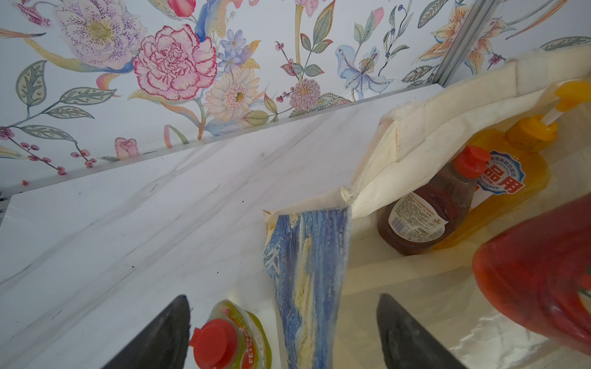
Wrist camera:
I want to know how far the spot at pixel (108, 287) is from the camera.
33.5 cm.
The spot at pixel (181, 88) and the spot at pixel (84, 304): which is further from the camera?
The spot at pixel (181, 88).
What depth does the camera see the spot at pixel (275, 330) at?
32.4 cm.
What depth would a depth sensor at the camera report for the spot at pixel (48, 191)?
41.9 cm.
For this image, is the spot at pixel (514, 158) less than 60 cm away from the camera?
Yep.
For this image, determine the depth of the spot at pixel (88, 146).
44.4 cm.
